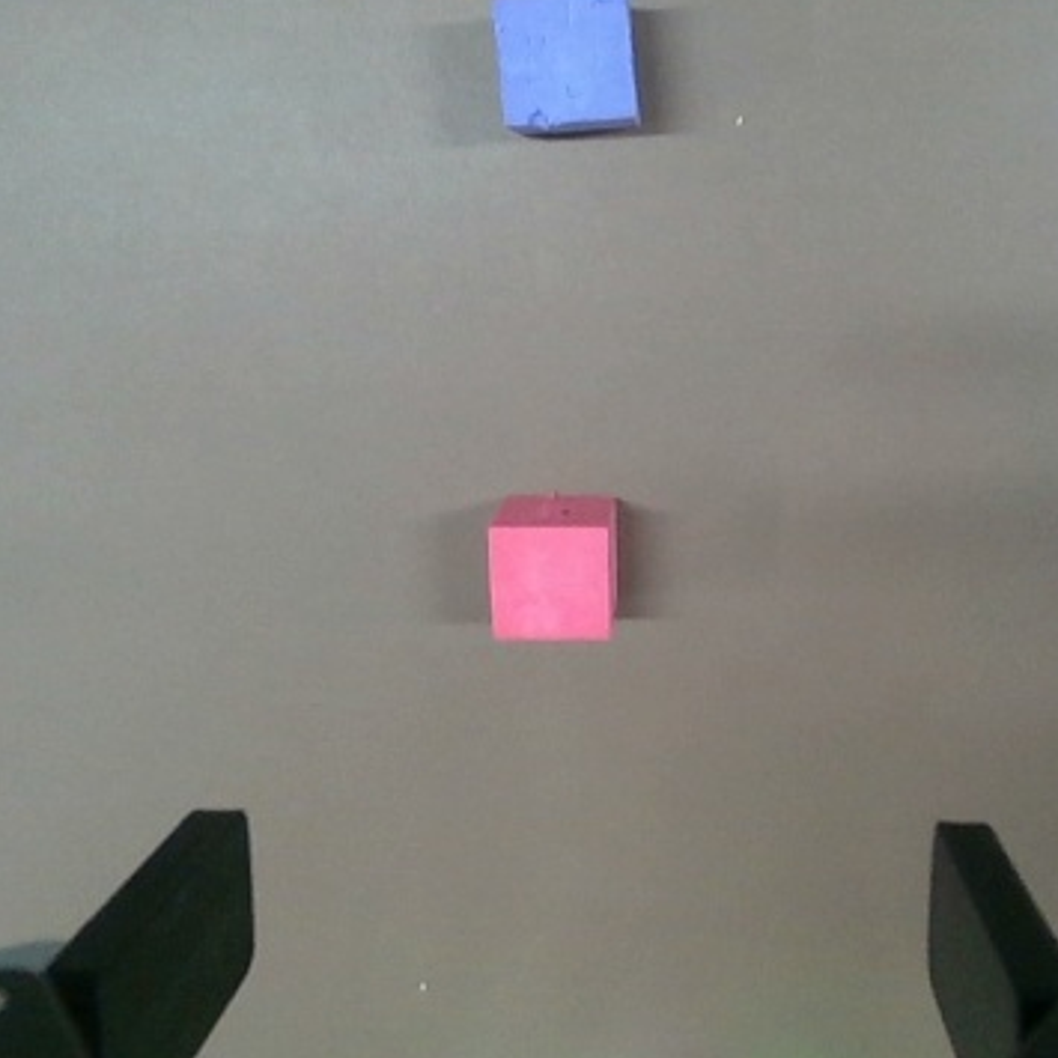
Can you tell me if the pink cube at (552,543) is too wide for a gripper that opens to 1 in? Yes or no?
yes

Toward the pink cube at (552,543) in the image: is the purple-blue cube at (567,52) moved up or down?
down

